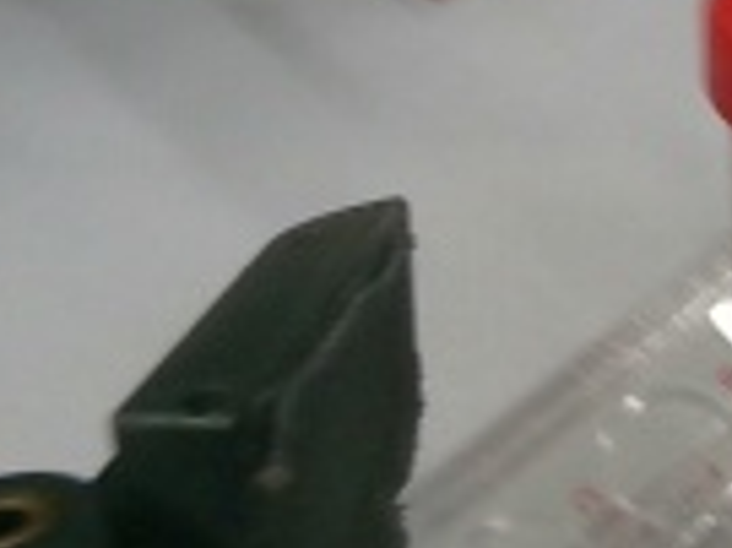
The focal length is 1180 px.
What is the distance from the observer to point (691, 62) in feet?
0.887

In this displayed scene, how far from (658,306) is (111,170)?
0.177m

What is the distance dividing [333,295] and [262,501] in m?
0.018

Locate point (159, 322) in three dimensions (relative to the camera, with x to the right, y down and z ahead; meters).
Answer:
(-0.041, 0.010, 0.266)

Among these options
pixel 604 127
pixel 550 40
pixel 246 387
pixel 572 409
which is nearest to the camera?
pixel 246 387

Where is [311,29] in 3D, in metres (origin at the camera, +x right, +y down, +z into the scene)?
(-0.012, -0.062, 0.309)

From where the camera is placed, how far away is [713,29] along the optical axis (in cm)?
10.7

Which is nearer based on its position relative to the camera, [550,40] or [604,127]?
[604,127]

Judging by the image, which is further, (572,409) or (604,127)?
(604,127)

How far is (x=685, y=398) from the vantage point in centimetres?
14.4

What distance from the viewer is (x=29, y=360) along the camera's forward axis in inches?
10.61

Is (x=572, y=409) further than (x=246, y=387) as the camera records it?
Yes

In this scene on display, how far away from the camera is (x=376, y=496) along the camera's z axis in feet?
0.283

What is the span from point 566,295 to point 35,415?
0.110 m

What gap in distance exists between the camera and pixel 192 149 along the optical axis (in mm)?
294

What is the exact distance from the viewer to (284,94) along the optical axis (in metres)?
0.297

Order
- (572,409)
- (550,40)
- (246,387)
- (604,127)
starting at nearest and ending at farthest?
(246,387) < (572,409) < (604,127) < (550,40)

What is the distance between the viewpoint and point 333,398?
3.04 inches

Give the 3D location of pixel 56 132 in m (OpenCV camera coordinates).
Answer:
(-0.072, -0.035, 0.309)

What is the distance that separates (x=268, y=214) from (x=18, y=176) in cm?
6.5

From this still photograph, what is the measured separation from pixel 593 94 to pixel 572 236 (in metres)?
0.041

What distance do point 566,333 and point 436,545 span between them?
0.102m

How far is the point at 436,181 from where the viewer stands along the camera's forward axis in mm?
269
